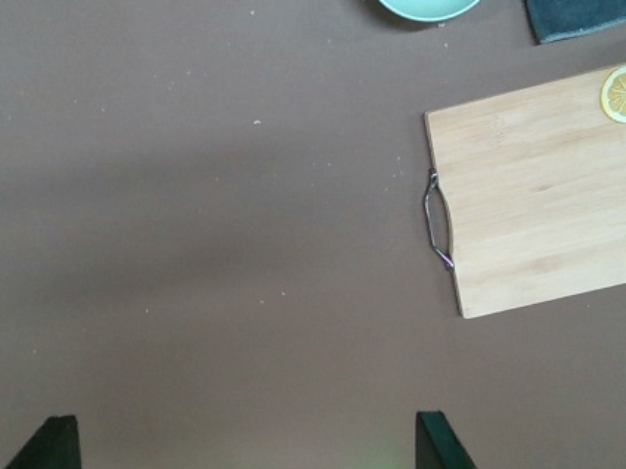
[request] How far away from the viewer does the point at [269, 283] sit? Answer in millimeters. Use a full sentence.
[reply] The range from the camera to the point at [269, 283] is 641 mm.
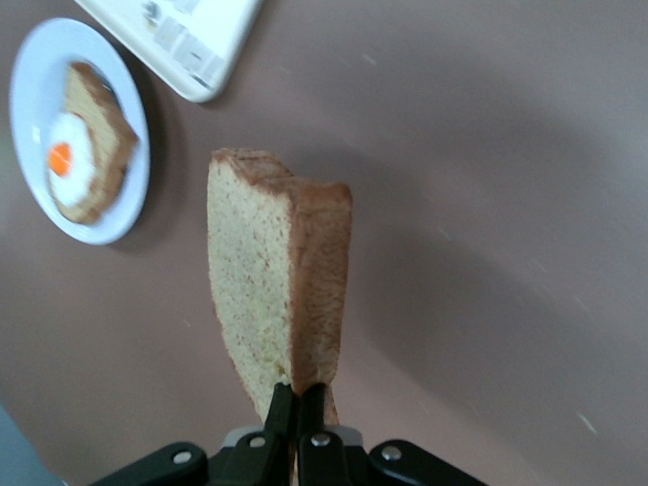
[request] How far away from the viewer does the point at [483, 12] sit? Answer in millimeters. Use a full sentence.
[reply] The range from the camera to the point at [483, 12] is 263 mm.
